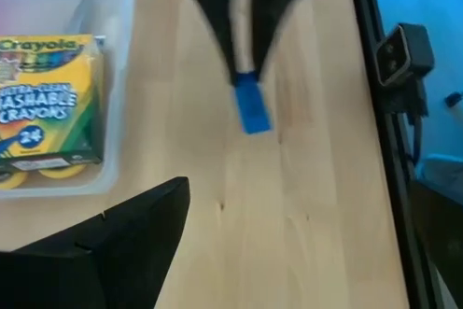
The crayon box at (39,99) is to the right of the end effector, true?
Nope

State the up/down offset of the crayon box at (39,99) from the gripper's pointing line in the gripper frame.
Up by 0.014 m

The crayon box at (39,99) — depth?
0.207 m

